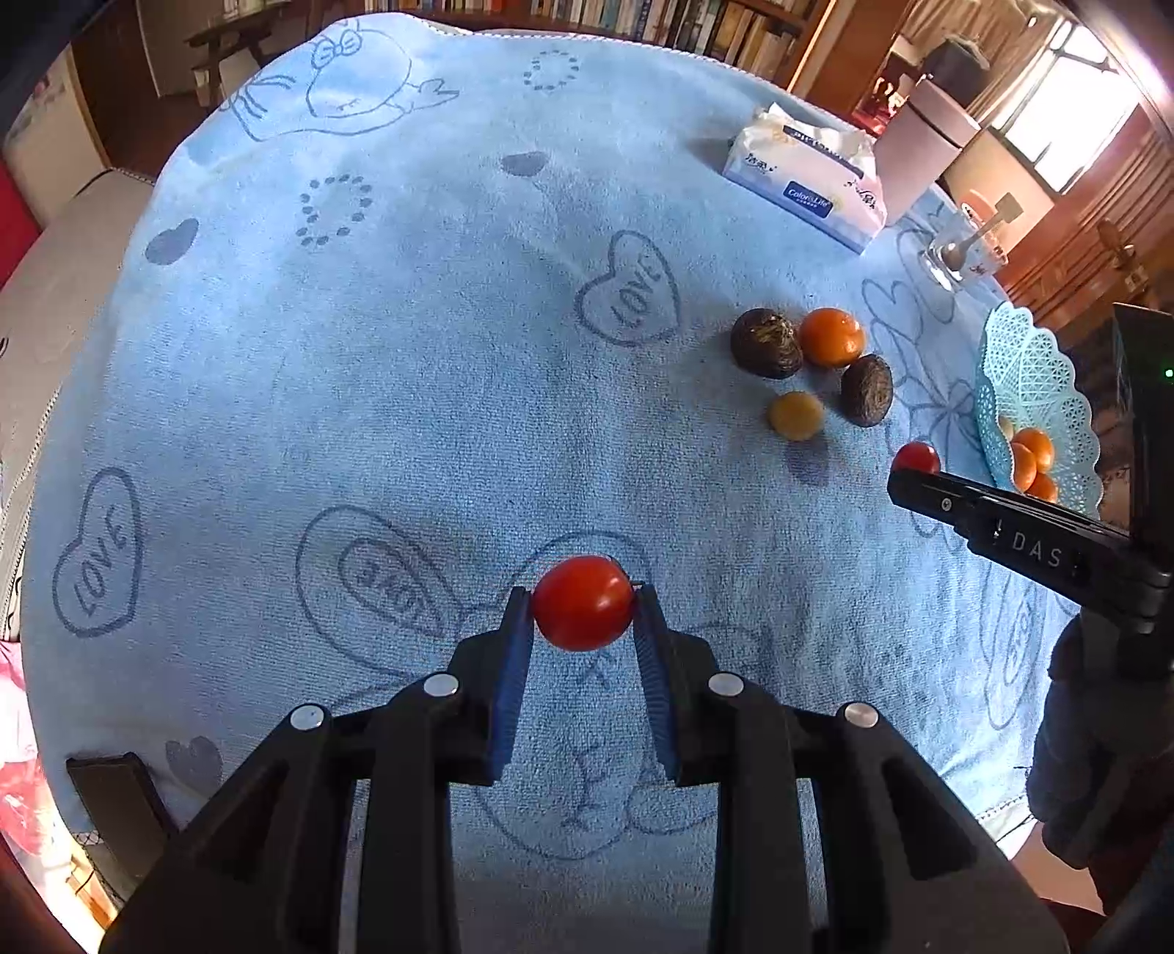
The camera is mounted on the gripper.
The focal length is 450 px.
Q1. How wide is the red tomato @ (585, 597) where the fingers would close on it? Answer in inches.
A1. approx. 1.0in

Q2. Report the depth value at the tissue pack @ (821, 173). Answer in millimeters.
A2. approx. 233mm

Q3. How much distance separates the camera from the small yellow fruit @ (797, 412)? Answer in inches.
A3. approx. 7.8in

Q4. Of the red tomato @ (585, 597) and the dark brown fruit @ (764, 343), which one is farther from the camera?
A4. the dark brown fruit

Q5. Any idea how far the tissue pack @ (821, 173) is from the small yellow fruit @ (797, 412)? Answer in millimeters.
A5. approx. 203mm

